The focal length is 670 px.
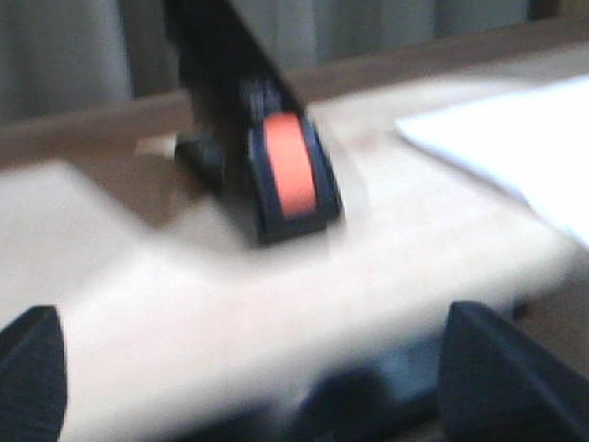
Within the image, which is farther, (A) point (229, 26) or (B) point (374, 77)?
(B) point (374, 77)

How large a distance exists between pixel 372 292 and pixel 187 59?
0.152m

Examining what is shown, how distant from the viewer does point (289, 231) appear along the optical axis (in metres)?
0.259

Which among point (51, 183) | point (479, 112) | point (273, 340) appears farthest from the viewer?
point (479, 112)

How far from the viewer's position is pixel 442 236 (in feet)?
0.963

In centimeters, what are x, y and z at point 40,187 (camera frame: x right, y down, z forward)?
(-14.1, -1.8, 36.5)

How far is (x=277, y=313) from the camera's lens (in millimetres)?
255

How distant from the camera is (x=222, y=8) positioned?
0.341 meters

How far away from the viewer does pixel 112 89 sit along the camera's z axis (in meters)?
0.556

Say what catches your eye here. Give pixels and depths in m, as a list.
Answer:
- paper [571,156]: 0.352 m
- stapler [261,143]: 0.265 m

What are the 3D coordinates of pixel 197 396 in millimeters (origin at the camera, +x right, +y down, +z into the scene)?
(-32, 57, 222)

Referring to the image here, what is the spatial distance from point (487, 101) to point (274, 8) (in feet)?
0.742

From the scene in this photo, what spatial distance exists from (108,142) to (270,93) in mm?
164

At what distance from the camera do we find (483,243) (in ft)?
0.945

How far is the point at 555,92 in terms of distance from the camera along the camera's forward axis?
43.1 centimetres

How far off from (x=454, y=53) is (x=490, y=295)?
0.312 m

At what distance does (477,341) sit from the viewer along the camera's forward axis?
0.122 meters

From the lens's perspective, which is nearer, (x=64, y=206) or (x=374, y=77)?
(x=64, y=206)
